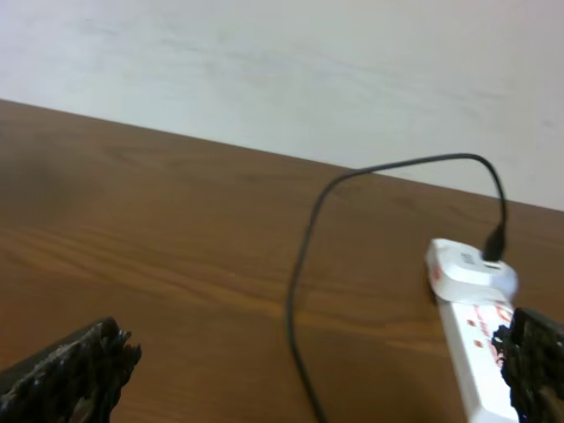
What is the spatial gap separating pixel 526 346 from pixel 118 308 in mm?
308

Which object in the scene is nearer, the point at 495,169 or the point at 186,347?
the point at 186,347

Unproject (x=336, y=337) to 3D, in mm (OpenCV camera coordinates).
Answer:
(47, 106, 318)

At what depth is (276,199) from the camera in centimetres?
50.8

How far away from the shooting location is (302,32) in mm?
541

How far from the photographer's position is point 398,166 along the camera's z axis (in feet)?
1.996

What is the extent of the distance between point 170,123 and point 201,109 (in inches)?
2.44

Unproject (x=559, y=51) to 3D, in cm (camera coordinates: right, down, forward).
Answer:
(37.7, -21.8, 48.7)

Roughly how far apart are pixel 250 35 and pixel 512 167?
0.449m

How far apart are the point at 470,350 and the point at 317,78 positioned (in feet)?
1.399

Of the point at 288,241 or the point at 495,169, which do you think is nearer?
the point at 288,241

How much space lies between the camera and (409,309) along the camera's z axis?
1.173 ft

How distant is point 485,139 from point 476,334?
36.8 cm

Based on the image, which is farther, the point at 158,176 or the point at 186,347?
the point at 158,176

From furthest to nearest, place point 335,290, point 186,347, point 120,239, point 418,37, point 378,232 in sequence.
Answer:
point 418,37 > point 378,232 > point 120,239 > point 335,290 > point 186,347

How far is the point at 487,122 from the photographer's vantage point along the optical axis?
0.551 meters

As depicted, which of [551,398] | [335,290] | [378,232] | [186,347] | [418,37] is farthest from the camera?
[418,37]

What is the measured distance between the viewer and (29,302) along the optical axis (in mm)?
316

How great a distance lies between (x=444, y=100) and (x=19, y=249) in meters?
0.553

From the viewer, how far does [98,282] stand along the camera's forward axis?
34.3 centimetres

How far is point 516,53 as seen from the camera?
49.9cm

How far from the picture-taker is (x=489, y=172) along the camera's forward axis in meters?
0.587

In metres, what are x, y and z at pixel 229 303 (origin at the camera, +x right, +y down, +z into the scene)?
(-0.045, 0.081, 0.338)
